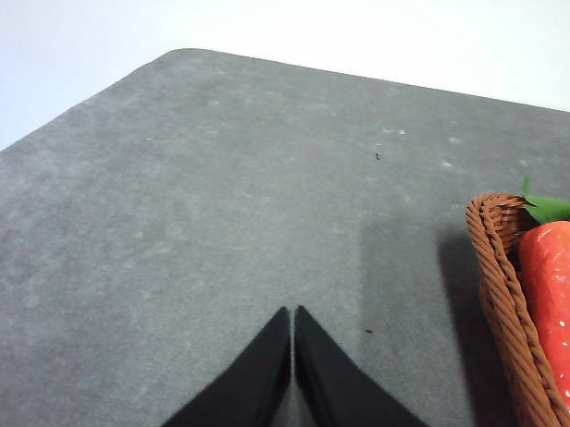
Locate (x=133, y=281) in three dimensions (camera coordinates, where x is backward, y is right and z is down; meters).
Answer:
(-0.287, -0.102, 0.046)

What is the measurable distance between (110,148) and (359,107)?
339mm

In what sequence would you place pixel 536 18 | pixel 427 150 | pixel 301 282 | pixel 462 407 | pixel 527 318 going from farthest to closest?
pixel 536 18, pixel 427 150, pixel 301 282, pixel 462 407, pixel 527 318

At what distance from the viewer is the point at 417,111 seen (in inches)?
24.14

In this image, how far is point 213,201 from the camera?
371 mm

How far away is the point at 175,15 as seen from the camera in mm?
712

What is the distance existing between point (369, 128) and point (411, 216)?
19.4 centimetres

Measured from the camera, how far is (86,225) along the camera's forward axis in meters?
0.327

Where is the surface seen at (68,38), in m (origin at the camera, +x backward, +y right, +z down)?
(-0.753, -0.379, -0.307)

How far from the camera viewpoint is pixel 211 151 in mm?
447

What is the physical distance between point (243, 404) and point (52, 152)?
405 mm

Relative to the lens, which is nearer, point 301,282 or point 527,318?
point 527,318

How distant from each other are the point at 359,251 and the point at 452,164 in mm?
215

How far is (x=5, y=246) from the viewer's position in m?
0.300

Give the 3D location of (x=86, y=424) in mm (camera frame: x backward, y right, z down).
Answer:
(-207, -96, 103)

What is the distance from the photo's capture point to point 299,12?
676 mm

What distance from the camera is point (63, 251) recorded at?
302 millimetres

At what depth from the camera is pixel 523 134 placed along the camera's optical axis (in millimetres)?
578

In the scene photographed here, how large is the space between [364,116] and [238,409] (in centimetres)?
53.7

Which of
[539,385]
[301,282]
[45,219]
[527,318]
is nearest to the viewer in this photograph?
[539,385]

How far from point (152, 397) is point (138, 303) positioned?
6.7 cm

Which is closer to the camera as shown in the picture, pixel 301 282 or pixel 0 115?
pixel 301 282
